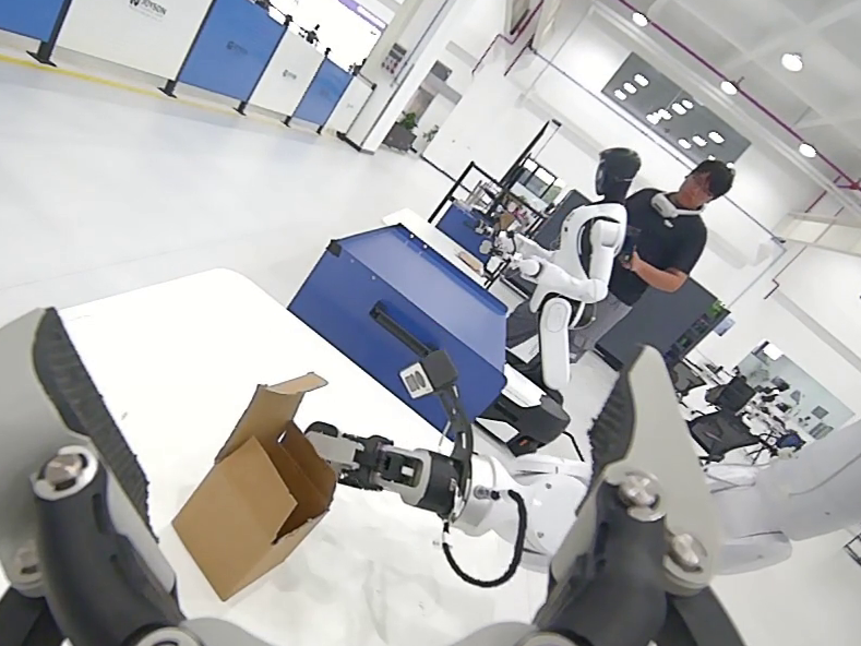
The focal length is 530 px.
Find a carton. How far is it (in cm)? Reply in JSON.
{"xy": [243, 509], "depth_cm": 40.8}
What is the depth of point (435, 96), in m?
6.955
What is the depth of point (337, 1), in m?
6.147
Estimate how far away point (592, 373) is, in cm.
482.2
